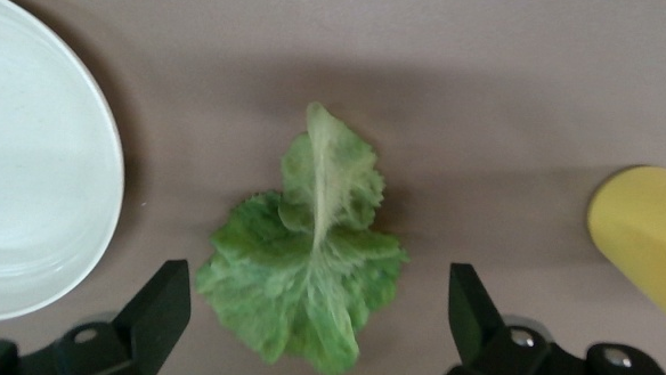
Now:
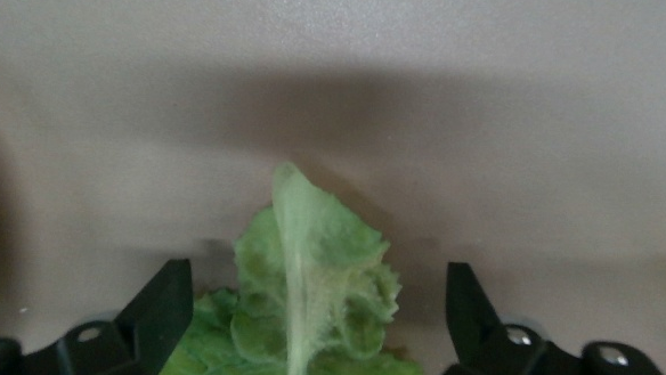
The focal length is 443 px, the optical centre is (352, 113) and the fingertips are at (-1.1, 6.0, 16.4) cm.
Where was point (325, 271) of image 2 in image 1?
[337, 168]
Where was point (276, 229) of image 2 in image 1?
[308, 144]
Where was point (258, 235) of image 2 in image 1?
[295, 152]
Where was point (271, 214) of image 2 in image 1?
[305, 135]
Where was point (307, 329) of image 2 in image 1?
[326, 207]
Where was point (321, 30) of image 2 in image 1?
[333, 22]
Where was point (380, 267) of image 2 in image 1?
[371, 171]
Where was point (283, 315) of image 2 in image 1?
[311, 201]
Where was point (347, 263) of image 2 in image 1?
[350, 164]
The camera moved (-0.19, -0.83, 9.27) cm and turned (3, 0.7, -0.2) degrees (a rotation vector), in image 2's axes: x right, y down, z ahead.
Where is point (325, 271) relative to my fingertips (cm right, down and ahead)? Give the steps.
Same point in image 1: (337, 168)
Lens distortion: small
Without the rotation = (337, 168) rotated by (-3, -0.7, 0.2) degrees = (331, 192)
Parallax in y = 192 - 271 = -79 px
Pixels from centre = 192 - 113 = 79 px
Depth = (focal length × move down - pixels from centre × move ahead) / parallax = (443 × (-0.83) - 79 × 9.27) / (-79) = (-367.69 - 732.33) / (-79) = -1100.02 / (-79) = 13.9 cm
Right of the camera = (x - centre x) × depth / focal length = (325 - 352) × 13.9 / 443 = -0.8 cm
Down from the camera = (y - centre y) × depth / focal length = (271 - 113) × 13.9 / 443 = 5.0 cm
Offset = (right, down, depth) - fingertips = (-0.8, 5.0, 13.9) - (-1.1, 6.0, 16.4) = (0.3, -1.0, -2.5) cm
Between the fingers? maybe
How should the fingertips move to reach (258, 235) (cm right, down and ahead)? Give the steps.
Same point in image 1: (295, 152)
Lens distortion: small
Without the rotation = (295, 152) rotated by (-3, -0.7, 0.2) degrees = (289, 175)
Parallax in y = 175 - 235 = -60 px
Pixels from centre = 175 - 113 = 62 px
Depth = (focal length × move down - pixels from centre × move ahead) / parallax = (443 × (-0.83) - 62 × 9.27) / (-60) = (-367.69 - 574.74) / (-60) = -942.43 / (-60) = 15.7 cm
Right of the camera = (x - centre x) × depth / focal length = (258 - 352) × 15.7 / 443 = -3.3 cm
Down from the camera = (y - centre y) × depth / focal length = (235 - 113) × 15.7 / 443 = 4.3 cm
Offset = (right, down, depth) - fingertips = (-3.3, 4.3, 15.7) - (-1.1, 6.0, 16.4) = (-2.2, -1.7, -0.7) cm
Between the fingers? maybe
